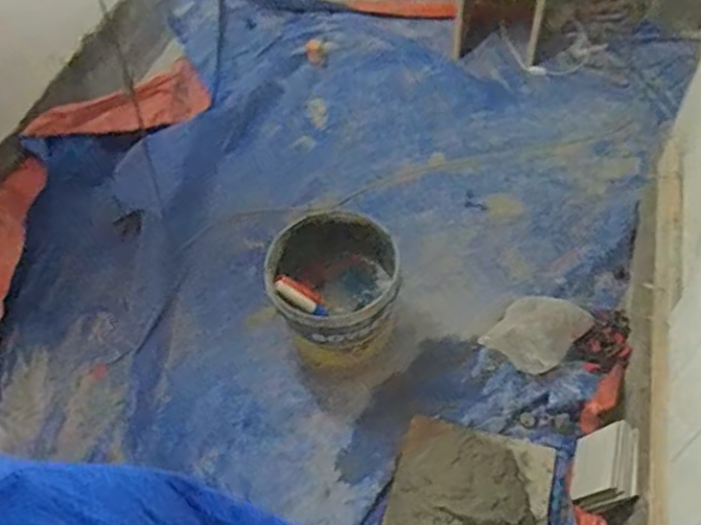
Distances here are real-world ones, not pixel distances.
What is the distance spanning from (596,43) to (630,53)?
0.432 ft

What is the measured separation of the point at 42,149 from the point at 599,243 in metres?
1.68

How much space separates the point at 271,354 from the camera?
5.652 feet

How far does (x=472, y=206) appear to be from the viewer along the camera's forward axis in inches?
78.78

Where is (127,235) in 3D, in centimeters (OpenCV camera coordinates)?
(-69.4, -8.4, 195.5)

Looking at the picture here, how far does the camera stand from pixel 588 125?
7.298 feet

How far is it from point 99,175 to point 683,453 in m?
1.75

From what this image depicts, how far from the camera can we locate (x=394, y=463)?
146.8 cm

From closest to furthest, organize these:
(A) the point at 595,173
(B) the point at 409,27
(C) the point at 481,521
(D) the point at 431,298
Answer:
(C) the point at 481,521
(D) the point at 431,298
(A) the point at 595,173
(B) the point at 409,27

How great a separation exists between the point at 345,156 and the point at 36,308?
3.538 feet

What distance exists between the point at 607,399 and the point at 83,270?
1493 mm

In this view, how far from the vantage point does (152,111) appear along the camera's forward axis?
2.10 metres

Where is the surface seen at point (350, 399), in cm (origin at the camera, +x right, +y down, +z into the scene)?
(0.0, 35.4, 161.5)

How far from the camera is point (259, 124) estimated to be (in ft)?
7.40

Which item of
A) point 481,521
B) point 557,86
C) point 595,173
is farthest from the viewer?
point 557,86

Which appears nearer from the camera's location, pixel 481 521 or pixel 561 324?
pixel 481 521

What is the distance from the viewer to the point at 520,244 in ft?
6.15

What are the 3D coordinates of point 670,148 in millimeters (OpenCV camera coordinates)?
(774, -274, 1559)

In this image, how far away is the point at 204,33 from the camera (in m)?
2.59

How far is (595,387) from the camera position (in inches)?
59.70

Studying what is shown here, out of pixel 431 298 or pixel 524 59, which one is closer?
pixel 431 298

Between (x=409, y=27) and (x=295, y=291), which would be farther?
(x=409, y=27)

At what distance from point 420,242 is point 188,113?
35.71 inches
